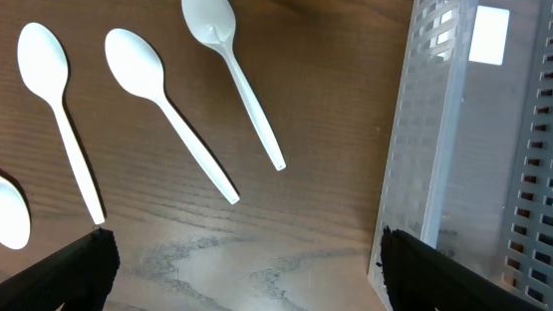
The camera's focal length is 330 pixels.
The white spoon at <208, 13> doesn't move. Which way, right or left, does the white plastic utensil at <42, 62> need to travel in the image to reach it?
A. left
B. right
B
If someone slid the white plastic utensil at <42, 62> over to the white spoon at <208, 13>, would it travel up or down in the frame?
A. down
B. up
B
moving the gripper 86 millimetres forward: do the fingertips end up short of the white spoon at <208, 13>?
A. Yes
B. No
A
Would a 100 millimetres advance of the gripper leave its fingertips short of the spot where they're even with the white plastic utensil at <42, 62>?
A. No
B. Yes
B
